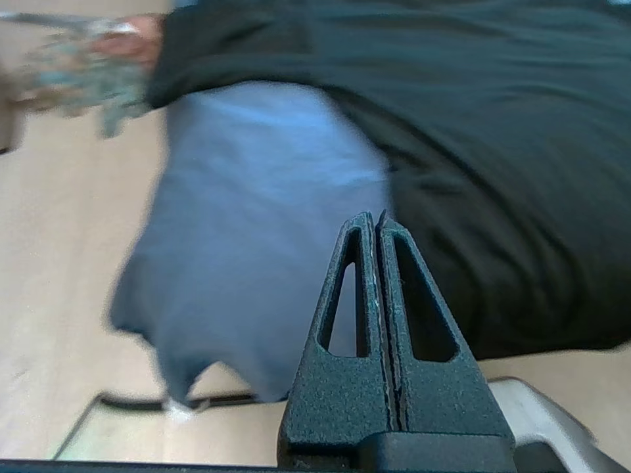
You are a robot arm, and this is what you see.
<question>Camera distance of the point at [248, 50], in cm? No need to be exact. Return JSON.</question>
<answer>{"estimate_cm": 48}</answer>
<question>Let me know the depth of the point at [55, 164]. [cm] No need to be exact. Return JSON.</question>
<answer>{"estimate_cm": 105}</answer>
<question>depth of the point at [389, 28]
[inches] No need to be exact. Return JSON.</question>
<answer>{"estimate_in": 21}</answer>
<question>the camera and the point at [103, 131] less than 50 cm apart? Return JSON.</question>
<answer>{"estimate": false}</answer>
